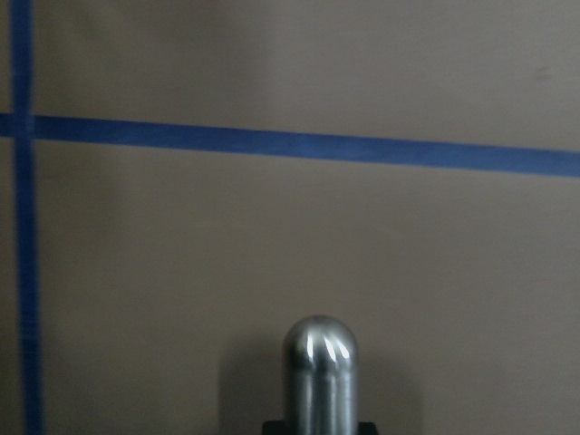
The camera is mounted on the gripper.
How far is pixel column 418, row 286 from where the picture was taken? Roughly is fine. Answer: Depth: 17 cm.
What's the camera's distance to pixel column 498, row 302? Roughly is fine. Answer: Roughly 17 cm from the viewpoint.
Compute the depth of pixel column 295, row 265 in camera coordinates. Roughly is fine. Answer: Close to 17 cm.
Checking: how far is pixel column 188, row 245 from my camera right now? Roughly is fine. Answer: About 18 cm.
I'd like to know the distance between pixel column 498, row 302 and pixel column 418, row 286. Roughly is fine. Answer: approx 3 cm
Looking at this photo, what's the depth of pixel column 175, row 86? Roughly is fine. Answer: 17 cm, roughly.
